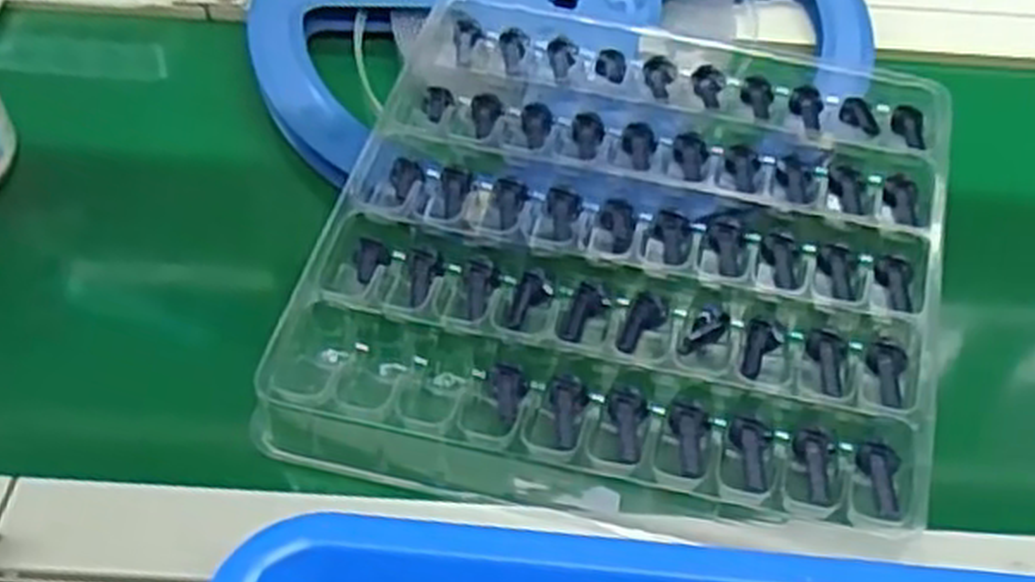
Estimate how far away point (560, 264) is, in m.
0.437
